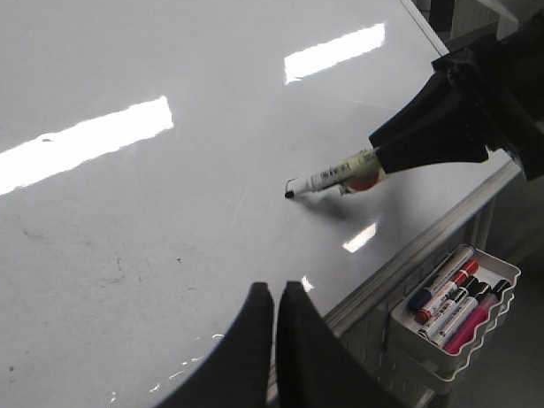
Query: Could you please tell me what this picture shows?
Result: A black gripper is holding a marker against a glossy white board, with a small tray of other markers off to the right.
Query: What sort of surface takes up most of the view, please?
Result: A glossy white board
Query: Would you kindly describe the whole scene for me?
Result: A large, shiny white board with bright light reflections and a few faint smudges fills most of the view. A dark gripper reaches in from the right, holding a pale marker with its dark end towards the board. Beyond the board's edge, a small white tray holds several markers in colours such as red, blue and pink.
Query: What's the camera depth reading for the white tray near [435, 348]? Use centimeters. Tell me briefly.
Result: From where the picture was taken, the white tray near [435, 348] is about 48.9 cm away.
